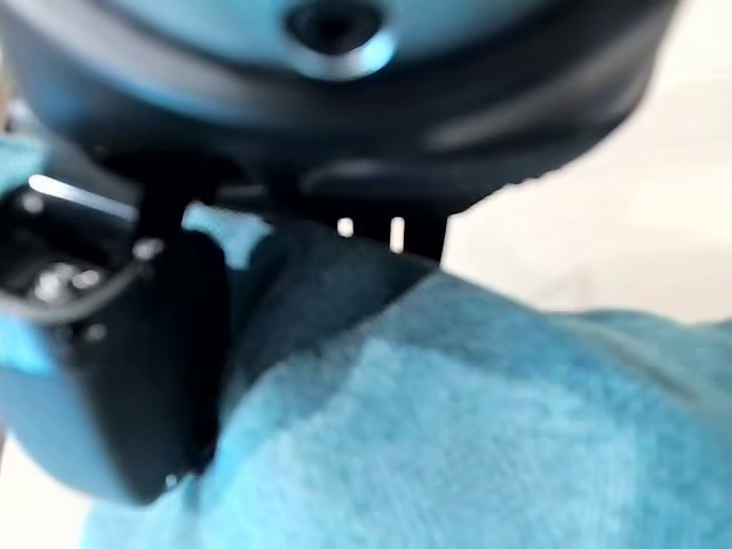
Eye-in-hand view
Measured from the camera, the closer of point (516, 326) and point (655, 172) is point (516, 326).
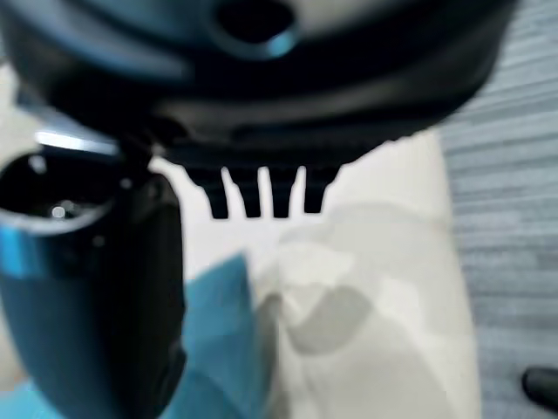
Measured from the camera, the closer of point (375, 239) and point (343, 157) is point (343, 157).
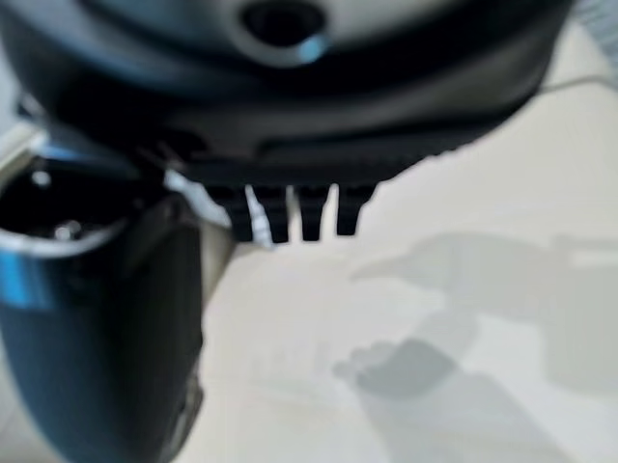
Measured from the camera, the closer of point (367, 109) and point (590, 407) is point (367, 109).
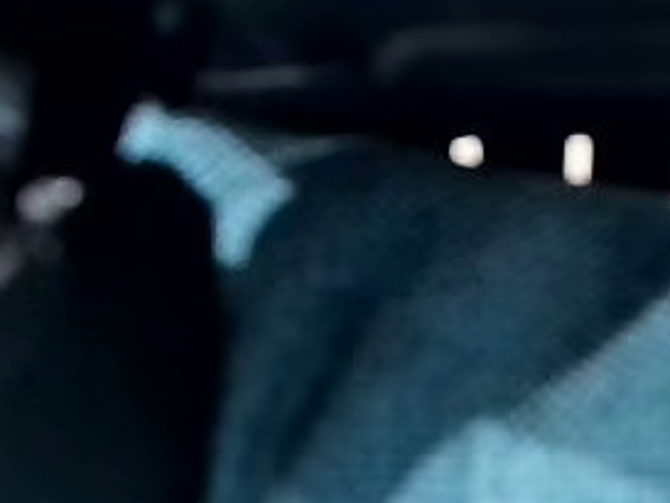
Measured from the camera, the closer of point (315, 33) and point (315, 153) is point (315, 33).
